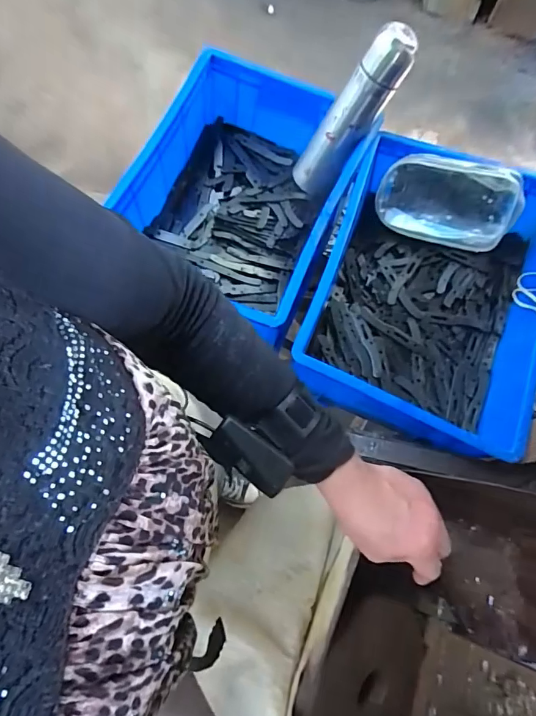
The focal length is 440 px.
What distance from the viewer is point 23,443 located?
0.184 m

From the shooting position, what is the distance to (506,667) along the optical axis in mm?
428

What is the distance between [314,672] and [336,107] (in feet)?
2.346

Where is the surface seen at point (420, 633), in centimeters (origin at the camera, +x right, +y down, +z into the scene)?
(18.4, 33.2, 51.3)

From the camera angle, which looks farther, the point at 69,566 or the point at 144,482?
the point at 144,482

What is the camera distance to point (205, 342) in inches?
13.39

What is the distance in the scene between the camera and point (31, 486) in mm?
185

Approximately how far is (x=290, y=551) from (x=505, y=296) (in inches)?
19.54

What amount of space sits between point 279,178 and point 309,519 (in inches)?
21.96

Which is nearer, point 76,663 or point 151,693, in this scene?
point 76,663

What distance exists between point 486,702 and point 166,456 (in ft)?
1.471

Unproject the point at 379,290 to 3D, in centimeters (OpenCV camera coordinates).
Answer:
(17.2, -10.0, 69.8)

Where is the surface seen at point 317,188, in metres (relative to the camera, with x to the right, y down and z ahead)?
(0.079, -0.271, 0.742)

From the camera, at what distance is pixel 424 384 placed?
0.654 metres

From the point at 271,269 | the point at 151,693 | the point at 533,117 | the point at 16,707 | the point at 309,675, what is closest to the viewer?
the point at 16,707

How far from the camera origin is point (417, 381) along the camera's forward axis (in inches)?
25.67

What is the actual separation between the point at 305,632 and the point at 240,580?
0.106 meters

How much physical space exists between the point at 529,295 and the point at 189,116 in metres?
0.599

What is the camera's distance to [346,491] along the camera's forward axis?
0.371 meters

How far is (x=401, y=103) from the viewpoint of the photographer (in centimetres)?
164.4

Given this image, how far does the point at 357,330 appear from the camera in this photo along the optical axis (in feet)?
2.216

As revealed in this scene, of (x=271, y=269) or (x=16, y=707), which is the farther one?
(x=271, y=269)

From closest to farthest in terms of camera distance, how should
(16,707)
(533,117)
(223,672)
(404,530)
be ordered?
(16,707) → (404,530) → (223,672) → (533,117)
